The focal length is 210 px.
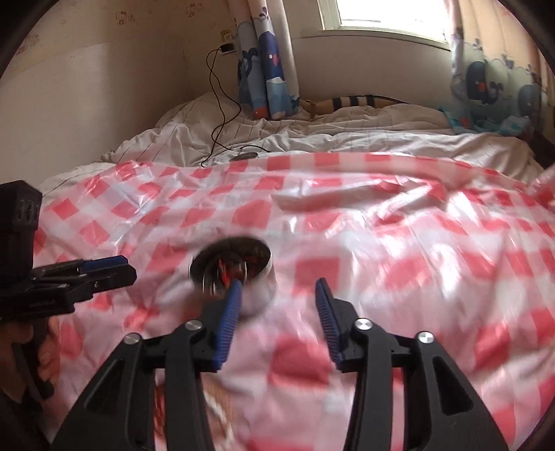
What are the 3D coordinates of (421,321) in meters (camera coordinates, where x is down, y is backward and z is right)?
(0.084, -0.155, 0.134)

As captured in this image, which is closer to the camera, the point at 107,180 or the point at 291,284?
the point at 291,284

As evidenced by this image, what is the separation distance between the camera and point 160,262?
28.9cm

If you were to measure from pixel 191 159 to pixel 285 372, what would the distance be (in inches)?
27.60

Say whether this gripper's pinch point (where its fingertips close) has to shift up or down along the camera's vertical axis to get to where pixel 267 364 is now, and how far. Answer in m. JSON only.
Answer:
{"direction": "down", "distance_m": 0.084}

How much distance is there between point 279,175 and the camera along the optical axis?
43.6 cm

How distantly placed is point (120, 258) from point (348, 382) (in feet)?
0.85

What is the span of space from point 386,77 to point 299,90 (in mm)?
412

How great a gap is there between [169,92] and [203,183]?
737 mm

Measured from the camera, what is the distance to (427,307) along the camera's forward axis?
162mm

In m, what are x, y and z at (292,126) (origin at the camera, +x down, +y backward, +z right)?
(-0.389, -0.714, 0.050)

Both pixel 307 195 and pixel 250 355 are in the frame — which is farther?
pixel 307 195

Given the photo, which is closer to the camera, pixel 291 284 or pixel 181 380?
pixel 181 380

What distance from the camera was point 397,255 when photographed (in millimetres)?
244

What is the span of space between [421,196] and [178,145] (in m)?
0.72

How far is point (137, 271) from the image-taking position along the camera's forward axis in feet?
0.90

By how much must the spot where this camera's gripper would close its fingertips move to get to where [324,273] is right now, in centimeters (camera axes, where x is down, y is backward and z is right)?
(1.2, -11.6, 5.4)

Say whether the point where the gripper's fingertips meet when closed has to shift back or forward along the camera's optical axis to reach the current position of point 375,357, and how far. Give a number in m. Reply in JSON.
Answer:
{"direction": "back", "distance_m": 0.070}

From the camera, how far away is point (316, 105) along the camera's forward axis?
764 mm

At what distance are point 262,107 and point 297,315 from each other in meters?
0.77

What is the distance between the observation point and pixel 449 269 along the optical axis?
7.26 inches

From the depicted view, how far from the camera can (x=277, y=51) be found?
24.00 inches

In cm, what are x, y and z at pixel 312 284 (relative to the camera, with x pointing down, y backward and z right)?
(6.0, -24.3, 3.9)

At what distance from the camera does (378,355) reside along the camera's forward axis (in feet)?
0.20

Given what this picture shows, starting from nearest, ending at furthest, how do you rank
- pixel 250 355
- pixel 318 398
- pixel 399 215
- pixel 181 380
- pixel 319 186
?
1. pixel 181 380
2. pixel 318 398
3. pixel 250 355
4. pixel 399 215
5. pixel 319 186

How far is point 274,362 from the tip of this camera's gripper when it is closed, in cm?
9.2

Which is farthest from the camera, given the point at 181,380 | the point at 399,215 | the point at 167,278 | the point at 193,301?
the point at 399,215
